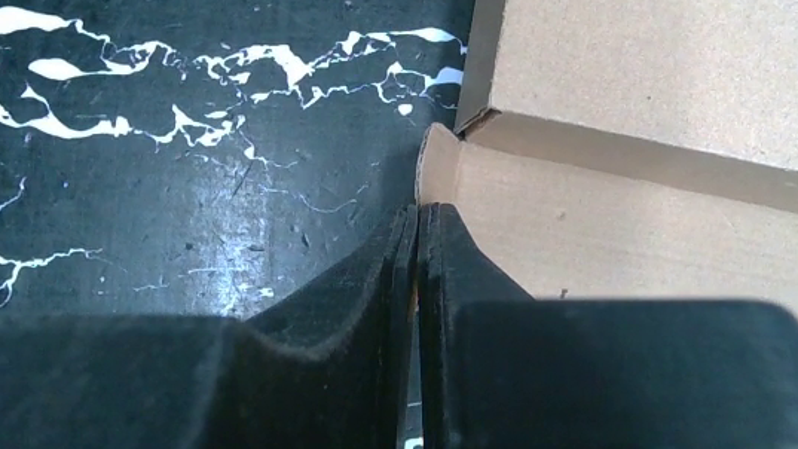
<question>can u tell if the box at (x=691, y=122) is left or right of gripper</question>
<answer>right</answer>
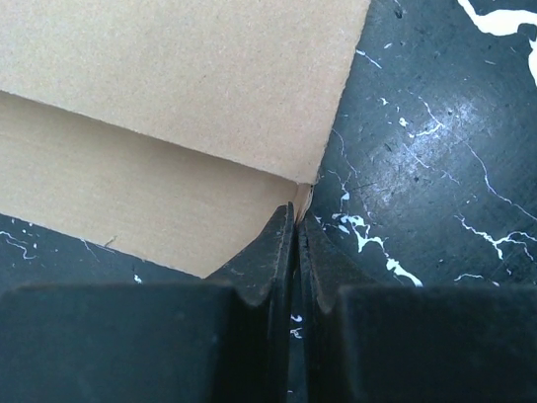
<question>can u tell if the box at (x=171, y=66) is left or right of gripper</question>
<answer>left</answer>
